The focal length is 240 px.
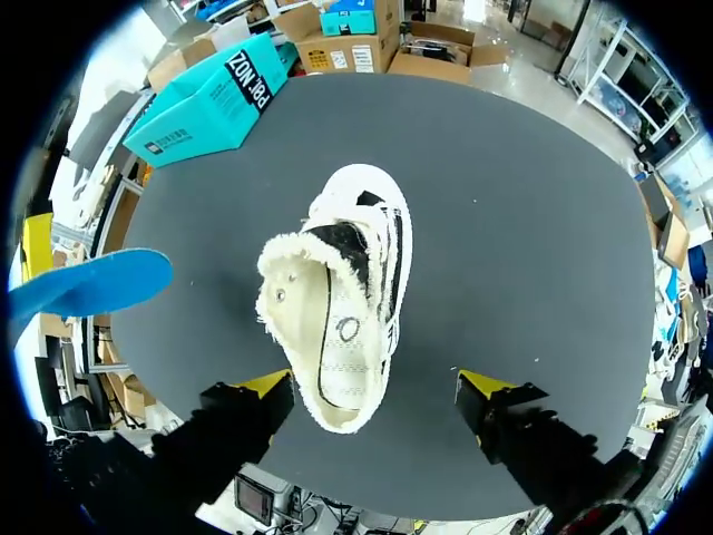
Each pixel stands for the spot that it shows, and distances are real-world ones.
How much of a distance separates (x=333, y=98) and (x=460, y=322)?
0.400 metres

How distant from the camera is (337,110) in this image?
0.975 feet

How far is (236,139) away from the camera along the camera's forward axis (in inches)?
11.39

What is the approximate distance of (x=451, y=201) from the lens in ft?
0.824

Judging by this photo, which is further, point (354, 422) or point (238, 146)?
point (238, 146)

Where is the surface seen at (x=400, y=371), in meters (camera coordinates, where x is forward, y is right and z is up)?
(0.227, 0.029, -0.089)

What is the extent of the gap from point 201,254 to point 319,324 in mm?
232

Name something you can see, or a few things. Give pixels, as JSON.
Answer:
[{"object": "shoebox", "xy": [212, 101]}, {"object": "shoe", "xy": [339, 307]}]

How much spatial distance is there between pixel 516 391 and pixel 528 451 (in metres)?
0.029

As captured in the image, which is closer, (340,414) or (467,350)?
(340,414)

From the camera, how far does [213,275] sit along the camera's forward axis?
10.60 inches

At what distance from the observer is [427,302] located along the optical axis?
0.236 m

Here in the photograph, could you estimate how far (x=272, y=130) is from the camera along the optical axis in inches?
11.98

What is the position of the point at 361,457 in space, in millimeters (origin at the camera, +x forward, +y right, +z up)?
(214, -12, -197)

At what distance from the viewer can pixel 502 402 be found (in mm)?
62

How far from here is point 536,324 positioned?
0.218 meters

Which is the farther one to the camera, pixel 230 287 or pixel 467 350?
pixel 230 287

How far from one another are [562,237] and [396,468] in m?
0.354
